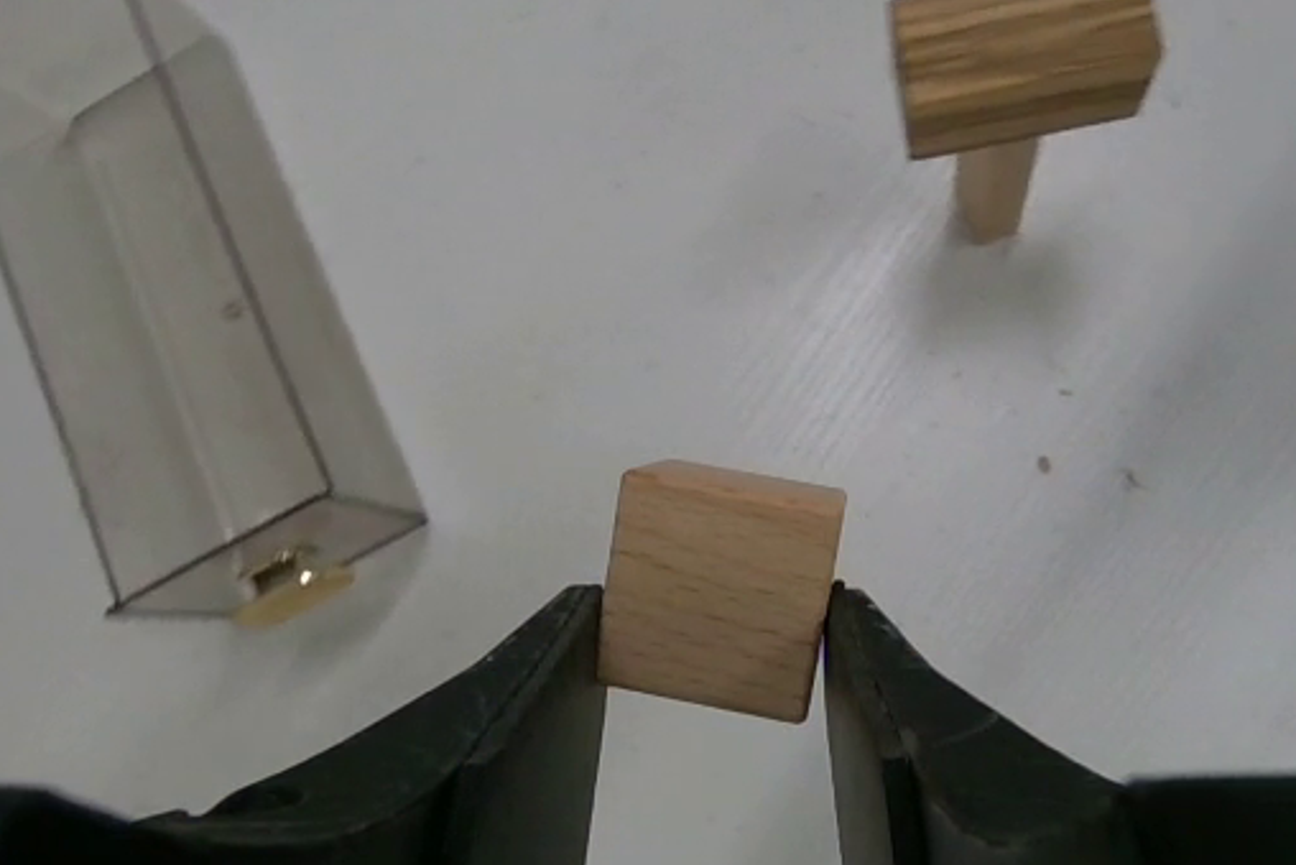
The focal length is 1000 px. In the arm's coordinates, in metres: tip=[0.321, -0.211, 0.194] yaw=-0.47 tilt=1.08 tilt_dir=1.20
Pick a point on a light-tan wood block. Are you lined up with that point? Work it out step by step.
Light-tan wood block: pixel (1024, 54)
Spot straight below the gripper: (710, 610)
Offset right in the image ≈ 0.060 m
Offset up in the image ≈ 0.134 m
Image right, in the arm's axes = (cos(yaw), sin(yaw)) = (cos(-0.47), sin(-0.47)) = (0.892, -0.453)
Image up, in the arm's axes = (-sin(yaw), cos(yaw)) = (0.453, 0.892)
Move = offset right · image right + offset up · image up = 0.060 · (0.892, -0.453) + 0.134 · (0.453, 0.892) = (0.114, 0.092) m
Target = tip + move = (0.321, -0.211) + (0.114, 0.092) = (0.435, -0.119) m
Distance to move = √(0.114² + 0.092²) = 0.146 m
Lined up (within 0.02 m)? 0.146 ≥ 0.02, so no
